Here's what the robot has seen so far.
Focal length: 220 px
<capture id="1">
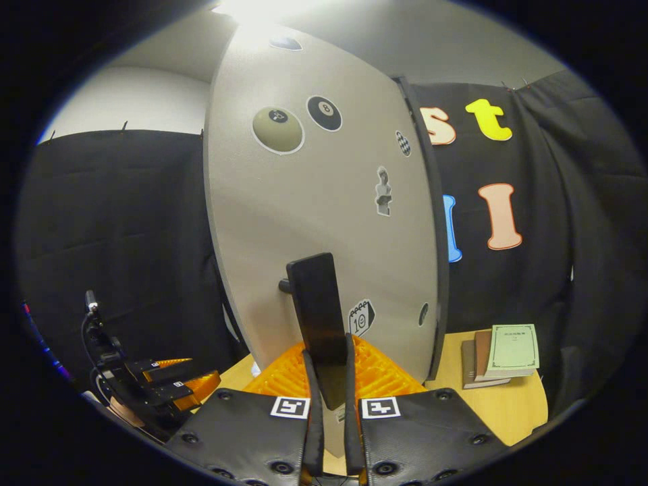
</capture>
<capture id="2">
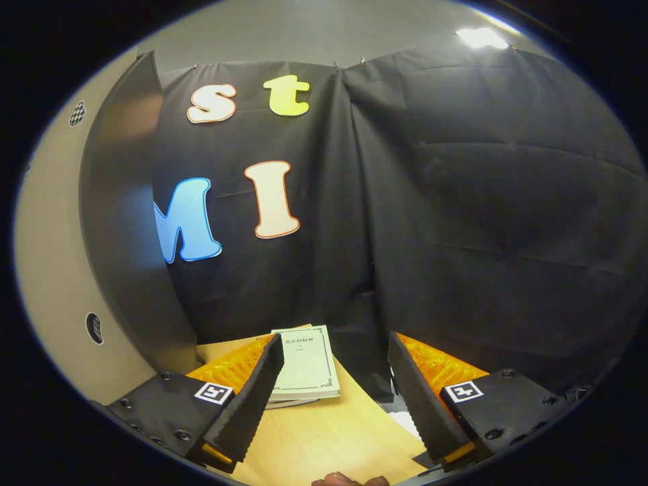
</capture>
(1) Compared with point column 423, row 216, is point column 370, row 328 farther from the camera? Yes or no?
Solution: yes
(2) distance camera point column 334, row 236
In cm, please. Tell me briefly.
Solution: Depth: 83.7 centimetres.
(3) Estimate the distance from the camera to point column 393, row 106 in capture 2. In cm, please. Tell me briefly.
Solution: Roughly 63.7 centimetres.
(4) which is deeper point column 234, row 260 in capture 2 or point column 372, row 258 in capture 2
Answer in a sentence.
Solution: Point column 372, row 258 in capture 2 is more distant.
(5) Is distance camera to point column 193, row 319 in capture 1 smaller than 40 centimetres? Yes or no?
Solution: no
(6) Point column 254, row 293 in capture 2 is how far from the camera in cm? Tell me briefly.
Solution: 73.3 centimetres.
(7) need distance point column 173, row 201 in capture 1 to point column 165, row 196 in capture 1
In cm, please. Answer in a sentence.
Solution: My estimate is 5.9 centimetres.
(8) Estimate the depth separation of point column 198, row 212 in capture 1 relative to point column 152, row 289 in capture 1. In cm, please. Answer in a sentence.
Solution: My estimate is 28.8 centimetres.
